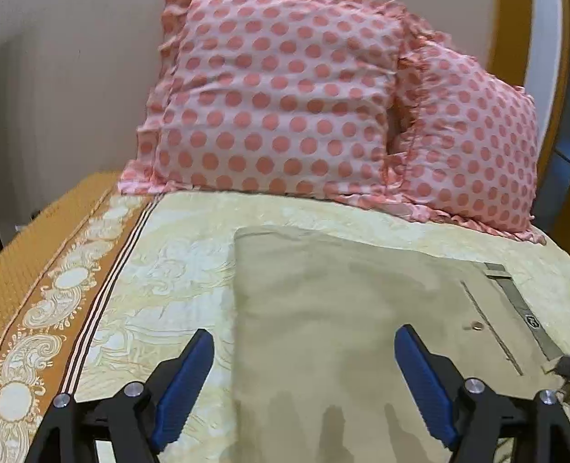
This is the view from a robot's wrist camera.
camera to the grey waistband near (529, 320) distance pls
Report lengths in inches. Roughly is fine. 8
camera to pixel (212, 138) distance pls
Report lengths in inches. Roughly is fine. 16
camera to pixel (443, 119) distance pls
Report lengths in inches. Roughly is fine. 18
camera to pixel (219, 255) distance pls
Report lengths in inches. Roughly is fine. 12
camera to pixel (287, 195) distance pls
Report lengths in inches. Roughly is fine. 18
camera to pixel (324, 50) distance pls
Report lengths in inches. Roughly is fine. 16
